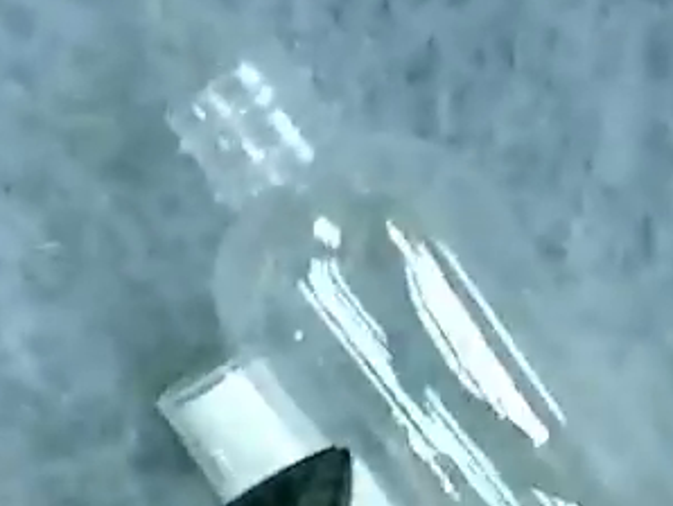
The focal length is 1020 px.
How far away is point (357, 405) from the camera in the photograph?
0.163 m

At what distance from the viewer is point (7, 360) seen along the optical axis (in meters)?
0.163

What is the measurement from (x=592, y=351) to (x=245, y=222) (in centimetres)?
5.8

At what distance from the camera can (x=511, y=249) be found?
156 mm

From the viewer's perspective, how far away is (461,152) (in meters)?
0.152

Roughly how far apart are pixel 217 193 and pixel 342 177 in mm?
19

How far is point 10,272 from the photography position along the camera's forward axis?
0.160 meters

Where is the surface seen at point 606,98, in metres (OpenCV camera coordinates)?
(0.040, -0.023, 0.150)

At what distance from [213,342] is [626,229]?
0.067 meters

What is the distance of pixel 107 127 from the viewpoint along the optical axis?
154 mm

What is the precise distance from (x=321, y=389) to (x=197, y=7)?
0.198 feet

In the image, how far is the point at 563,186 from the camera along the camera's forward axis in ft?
0.502

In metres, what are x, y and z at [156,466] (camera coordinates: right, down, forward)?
(-0.029, 0.034, 0.167)

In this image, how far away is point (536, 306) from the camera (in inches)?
6.22

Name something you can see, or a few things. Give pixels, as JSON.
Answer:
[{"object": "clear uncapped bottle", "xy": [446, 407]}]
